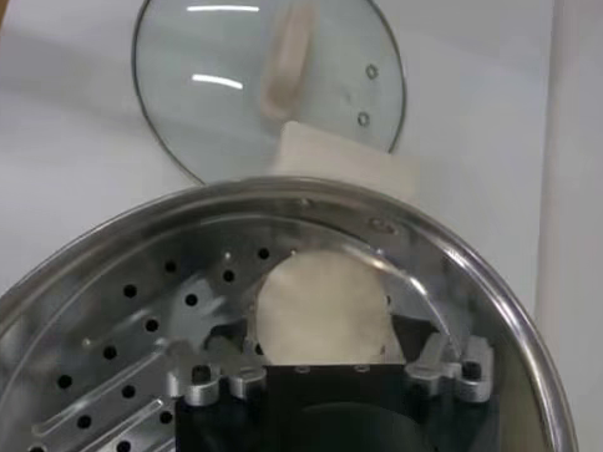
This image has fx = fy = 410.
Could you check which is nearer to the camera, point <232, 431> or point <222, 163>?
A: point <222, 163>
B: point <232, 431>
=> B
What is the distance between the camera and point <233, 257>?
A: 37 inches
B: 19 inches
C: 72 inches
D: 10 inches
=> D
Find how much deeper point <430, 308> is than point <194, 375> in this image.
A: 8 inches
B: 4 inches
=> B
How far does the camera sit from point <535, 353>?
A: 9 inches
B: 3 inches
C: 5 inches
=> A
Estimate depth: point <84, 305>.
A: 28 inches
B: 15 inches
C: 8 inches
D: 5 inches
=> C
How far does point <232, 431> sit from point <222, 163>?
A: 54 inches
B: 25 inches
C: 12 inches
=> C
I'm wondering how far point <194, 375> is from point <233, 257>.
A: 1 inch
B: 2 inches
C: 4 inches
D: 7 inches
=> C
